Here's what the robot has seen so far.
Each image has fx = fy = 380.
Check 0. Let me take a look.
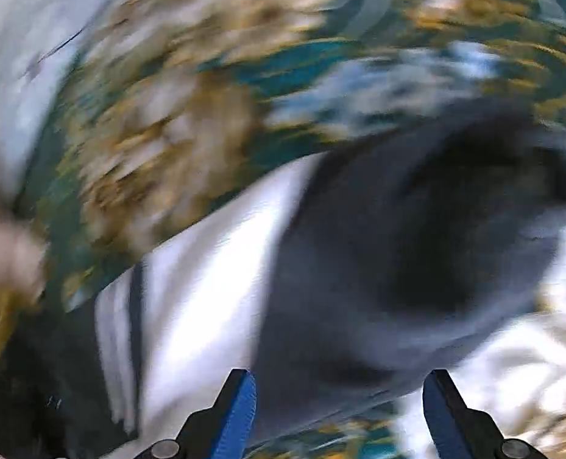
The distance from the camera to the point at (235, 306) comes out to 0.216 metres.
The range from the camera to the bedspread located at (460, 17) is 0.167 metres.
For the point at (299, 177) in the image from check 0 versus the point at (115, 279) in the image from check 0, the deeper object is the point at (115, 279) in the image from check 0.
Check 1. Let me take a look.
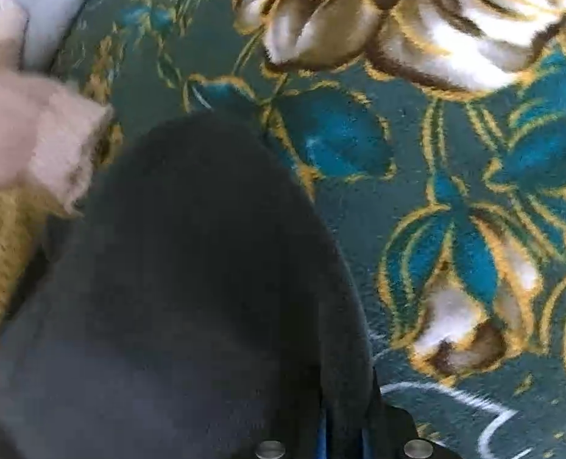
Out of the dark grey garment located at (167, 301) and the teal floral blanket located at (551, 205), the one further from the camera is the dark grey garment.
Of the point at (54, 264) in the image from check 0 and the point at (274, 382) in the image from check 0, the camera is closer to the point at (274, 382) in the image from check 0.
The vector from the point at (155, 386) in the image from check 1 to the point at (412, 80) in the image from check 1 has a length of 0.171 metres.
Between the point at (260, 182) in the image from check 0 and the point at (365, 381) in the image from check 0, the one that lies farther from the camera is the point at (260, 182) in the image from check 0.
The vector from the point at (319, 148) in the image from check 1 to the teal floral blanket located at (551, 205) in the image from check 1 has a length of 0.092 metres.
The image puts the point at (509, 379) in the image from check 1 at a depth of 0.109 metres.
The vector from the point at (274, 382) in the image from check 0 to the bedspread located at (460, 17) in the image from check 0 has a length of 0.234 metres.
